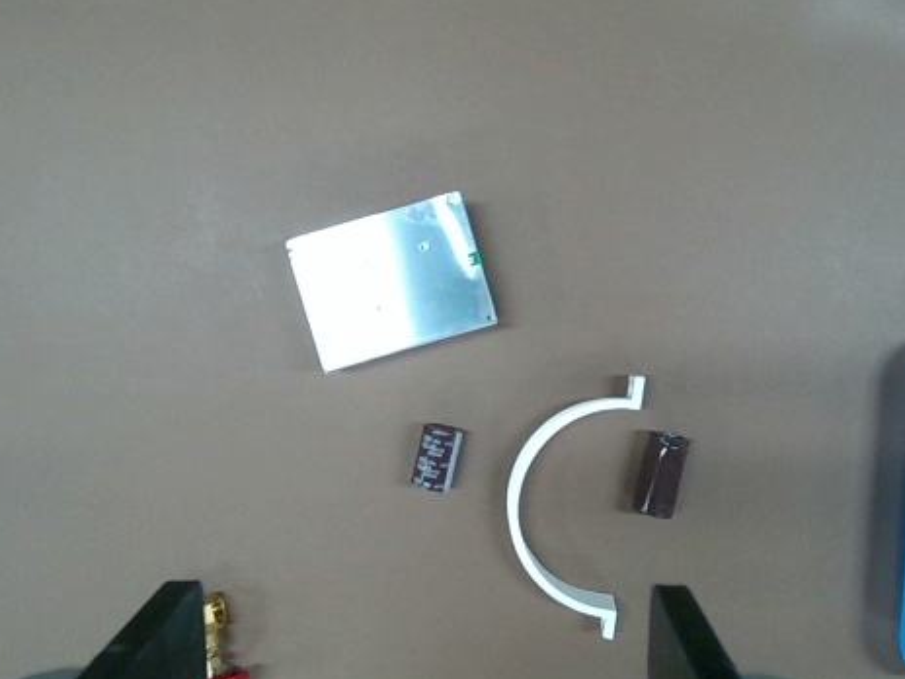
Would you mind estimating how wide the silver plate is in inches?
5.0 in
